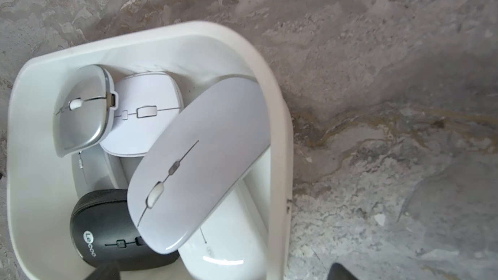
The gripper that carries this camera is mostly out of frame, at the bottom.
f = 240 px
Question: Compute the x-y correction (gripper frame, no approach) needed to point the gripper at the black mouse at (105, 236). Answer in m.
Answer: left: 0.086; down: 0.050

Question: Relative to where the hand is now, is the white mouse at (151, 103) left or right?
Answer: left

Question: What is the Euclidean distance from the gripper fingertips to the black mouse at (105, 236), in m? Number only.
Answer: 0.118

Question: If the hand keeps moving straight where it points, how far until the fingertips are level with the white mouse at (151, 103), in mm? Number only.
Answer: 102

